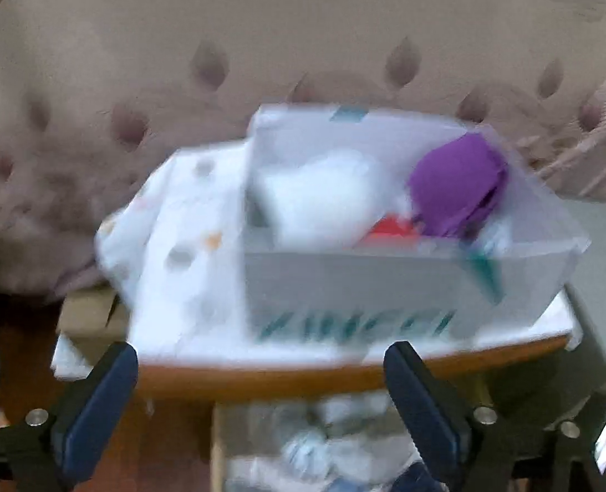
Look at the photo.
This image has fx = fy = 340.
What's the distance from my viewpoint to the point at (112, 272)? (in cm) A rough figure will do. 48
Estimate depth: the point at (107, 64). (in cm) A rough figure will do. 39
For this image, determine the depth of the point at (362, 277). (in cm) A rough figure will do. 22
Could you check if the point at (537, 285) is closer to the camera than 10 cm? no
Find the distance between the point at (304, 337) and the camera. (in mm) 268
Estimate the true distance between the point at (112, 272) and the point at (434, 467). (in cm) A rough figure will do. 53
